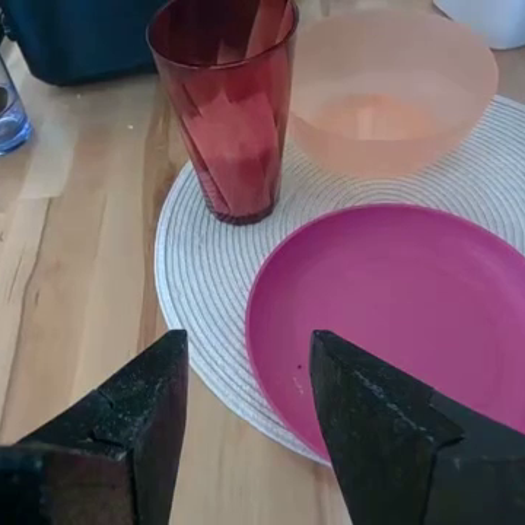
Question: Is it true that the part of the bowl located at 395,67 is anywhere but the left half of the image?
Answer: yes

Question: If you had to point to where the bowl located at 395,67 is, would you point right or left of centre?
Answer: right

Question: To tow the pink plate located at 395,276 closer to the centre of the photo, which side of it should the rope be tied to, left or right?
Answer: left

